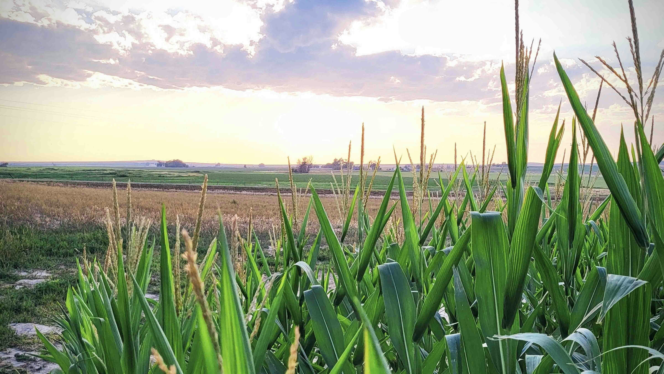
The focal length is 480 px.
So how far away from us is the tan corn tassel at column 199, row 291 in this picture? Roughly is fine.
32 in
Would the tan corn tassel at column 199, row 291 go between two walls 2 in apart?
yes
